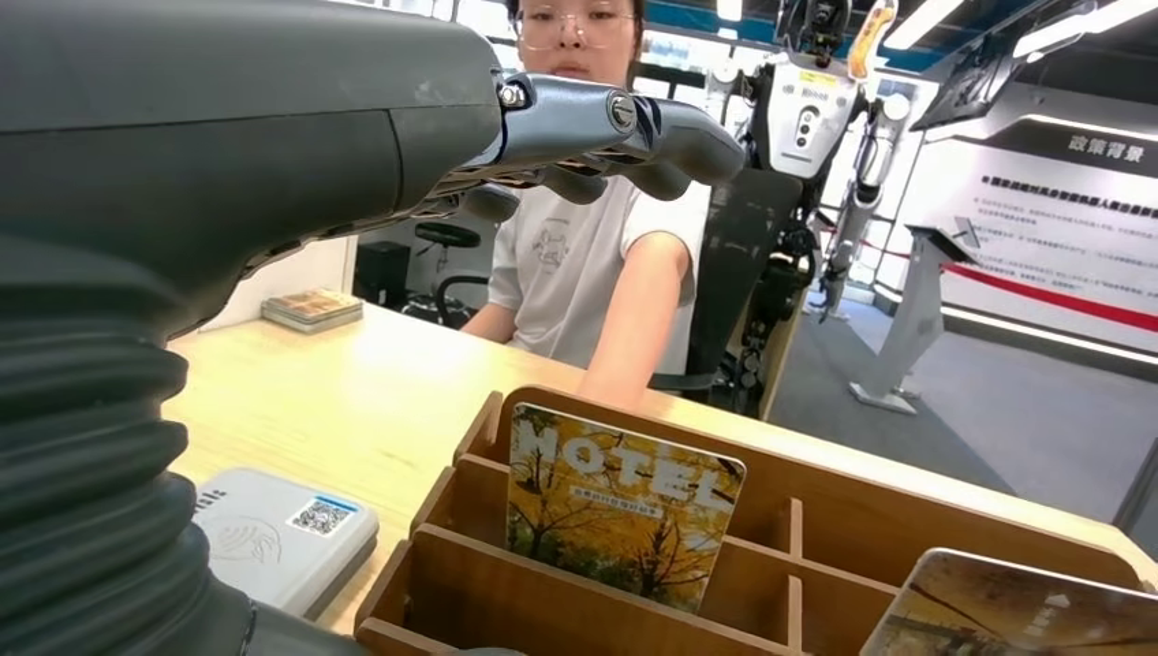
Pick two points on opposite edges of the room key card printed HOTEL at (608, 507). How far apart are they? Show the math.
Physical size ≈ 5.3 cm
Edge pixels: (509, 480), (723, 538)
Apparent size = √((723 - 509)² + (538 - 480)²) = 222 px
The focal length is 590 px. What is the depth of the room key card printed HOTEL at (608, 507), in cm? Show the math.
Depth = focal length · physical size / apparent size = 590 · 5.3 / 222 = 14.1 cm
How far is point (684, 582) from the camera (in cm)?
14.9
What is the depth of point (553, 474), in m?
0.143
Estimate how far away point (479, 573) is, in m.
0.148
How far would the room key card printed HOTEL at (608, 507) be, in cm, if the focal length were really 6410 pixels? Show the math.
Depth = focal length · physical size / apparent size = 6410 · 5.3 / 222 = 153.0 cm
